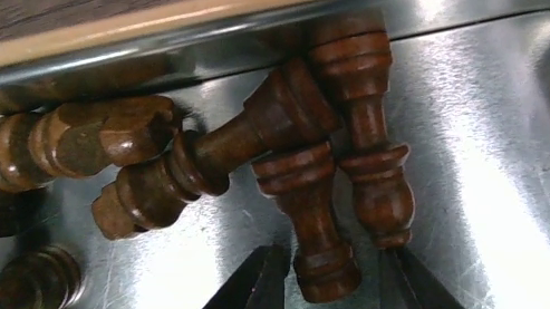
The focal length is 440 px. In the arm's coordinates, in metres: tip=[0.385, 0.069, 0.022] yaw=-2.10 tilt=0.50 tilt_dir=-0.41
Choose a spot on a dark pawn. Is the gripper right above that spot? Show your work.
Dark pawn: at (297, 177)
Spot straight below the gripper: (330, 273)
Error right in the image ≈ -0.006 m
Error up in the image ≈ 0.022 m
Image right, in the arm's axes = (cos(yaw), sin(yaw)) = (cos(-2.10), sin(-2.10)) = (-0.505, -0.863)
Image up, in the arm's axes = (-sin(yaw), cos(yaw)) = (0.863, -0.505)
Move = error right × image right + error up × image up = -0.006 × (-0.505, -0.863) + 0.022 × (0.863, -0.505) = (0.022, -0.006) m
Goal = tip + move = (0.385, 0.069) + (0.022, -0.006) = (0.407, 0.063) m
Distance to move = √(0.022² + (-0.006)²) = 0.023 m
Lined up (within 0.02 m)? 0.023 ≥ 0.02, so no
